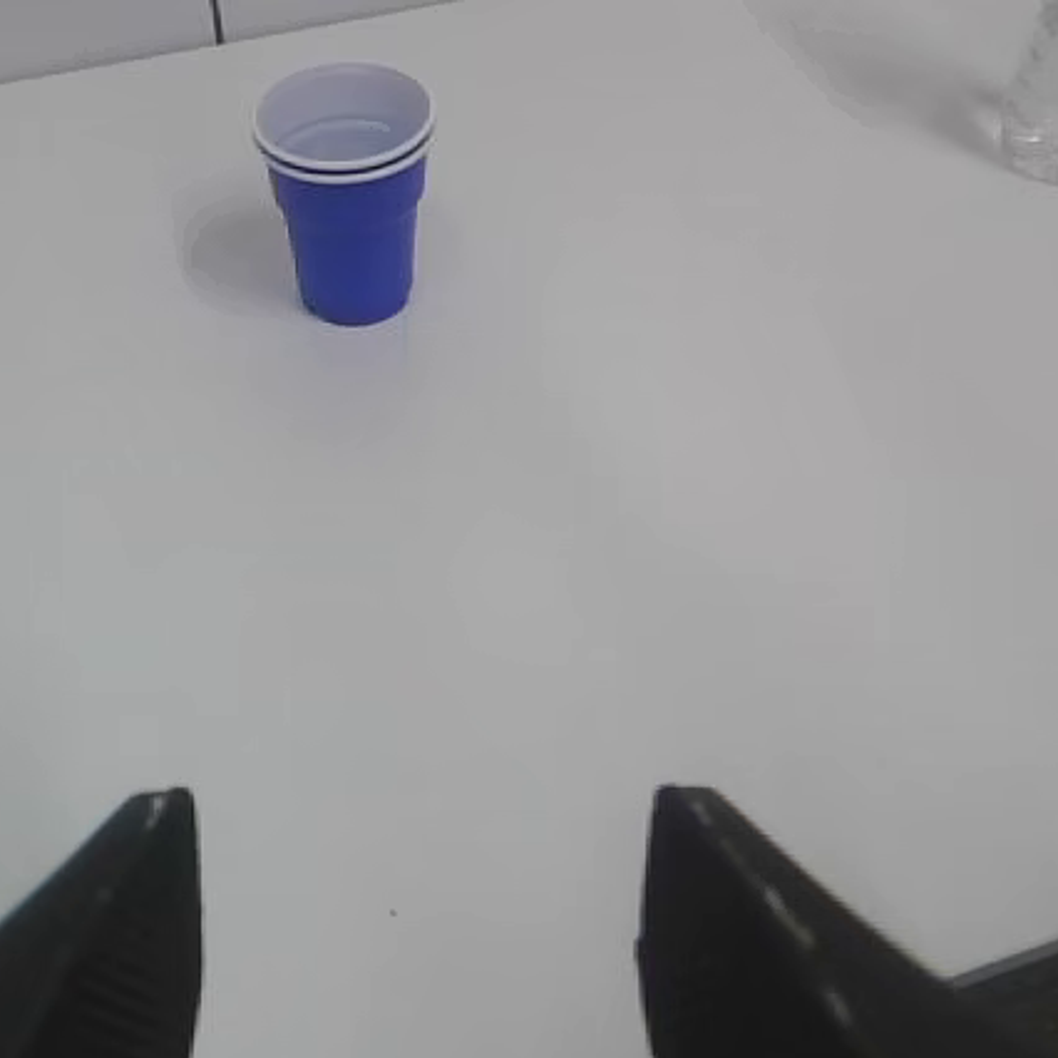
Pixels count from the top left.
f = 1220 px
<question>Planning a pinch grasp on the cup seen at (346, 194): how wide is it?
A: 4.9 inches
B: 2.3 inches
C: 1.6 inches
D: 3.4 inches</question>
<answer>B</answer>
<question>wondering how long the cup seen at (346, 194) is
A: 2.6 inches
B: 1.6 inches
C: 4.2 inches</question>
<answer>C</answer>
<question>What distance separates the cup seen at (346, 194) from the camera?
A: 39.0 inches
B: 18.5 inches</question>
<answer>B</answer>
